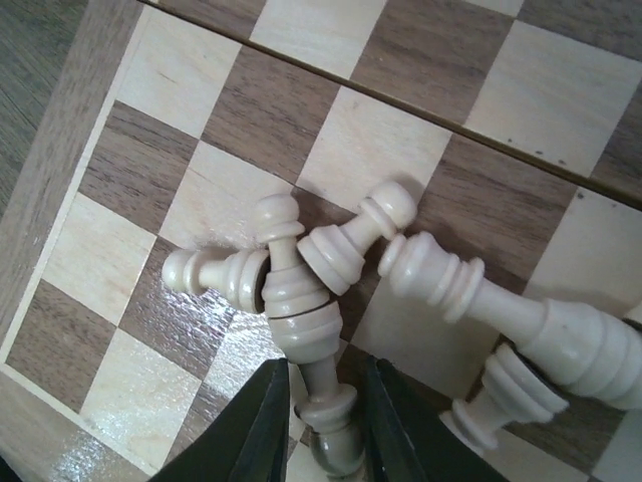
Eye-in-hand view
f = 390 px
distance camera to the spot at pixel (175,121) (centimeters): 11.1
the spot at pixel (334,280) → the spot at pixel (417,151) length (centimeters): 3.9
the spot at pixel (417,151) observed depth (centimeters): 9.6
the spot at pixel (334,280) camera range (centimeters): 8.5
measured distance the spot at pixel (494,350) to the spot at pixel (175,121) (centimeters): 10.4
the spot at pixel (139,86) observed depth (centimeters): 11.3
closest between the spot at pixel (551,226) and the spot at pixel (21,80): spot at pixel (551,226)
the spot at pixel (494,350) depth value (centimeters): 9.2
